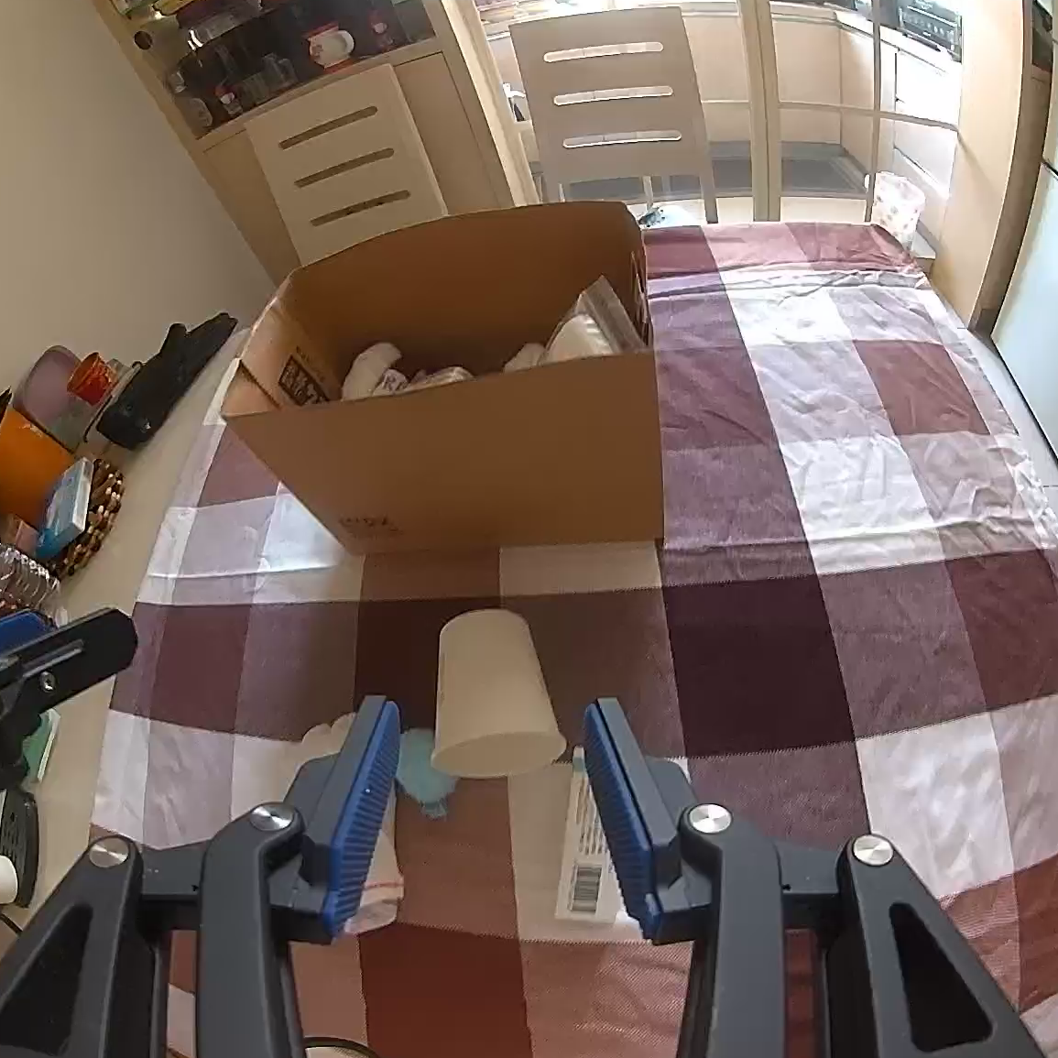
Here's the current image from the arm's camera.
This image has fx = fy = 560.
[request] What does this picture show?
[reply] A gripper with blue pads reaches over a checkered tablecloth toward a pale upside-down cup, with an open cardboard box behind it.
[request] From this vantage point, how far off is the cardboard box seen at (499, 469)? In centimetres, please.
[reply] 29.7 cm.
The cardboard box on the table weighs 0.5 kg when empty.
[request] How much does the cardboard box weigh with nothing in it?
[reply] The empty cardboard box weighs 0.5 kg.
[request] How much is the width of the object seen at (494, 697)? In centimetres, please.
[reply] 5.7 cm.
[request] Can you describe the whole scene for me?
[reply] A table covered with a maroon, purple and white checkered cloth holds an open cardboard box with white items inside, and a few small things lie nearer the gripper. Assorted household items are crowded along a pale surface on the left. Behind the table are two pale chairs with slotted backs, a cabinet and bright glass doors.
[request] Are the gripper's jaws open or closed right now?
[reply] They are open.
